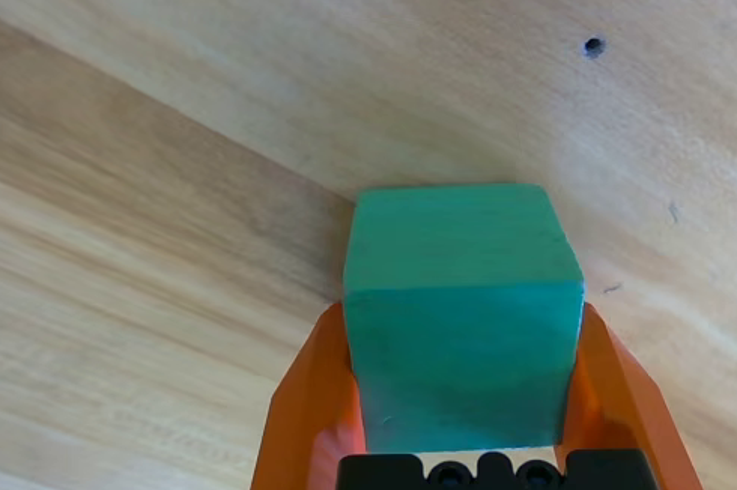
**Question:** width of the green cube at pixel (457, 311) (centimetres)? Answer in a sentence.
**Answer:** A grasp on the green cube at pixel (457, 311) requires a jaw opening of about 4.1 cm.

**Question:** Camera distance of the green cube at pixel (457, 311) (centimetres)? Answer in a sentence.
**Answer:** From the viewpoint of this photo, the green cube at pixel (457, 311) is 10.2 cm away.

